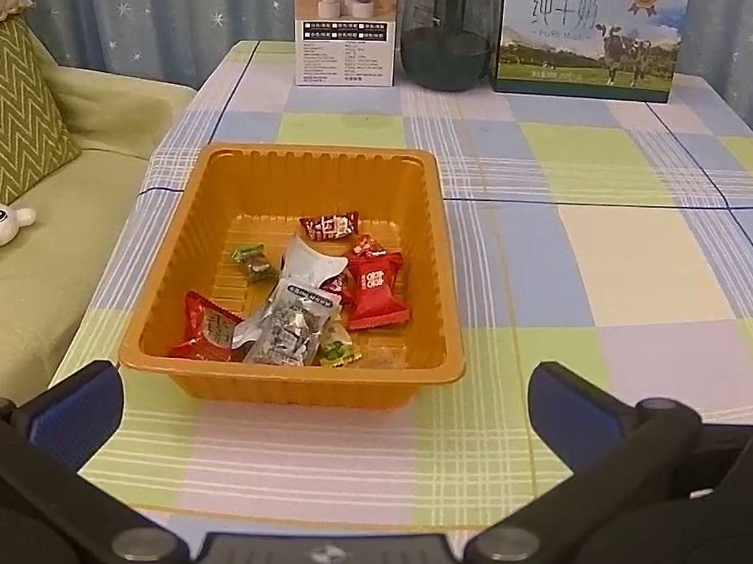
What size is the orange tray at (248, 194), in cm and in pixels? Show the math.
Actual span ≈ 21.4 cm
Edge pixels: (150, 271), (453, 281)
Span in pixels = √((453 - 150)² + (281 - 271)²) = 303 px
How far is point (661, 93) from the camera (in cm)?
80.6
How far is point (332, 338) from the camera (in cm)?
44.8
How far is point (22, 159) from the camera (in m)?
1.19
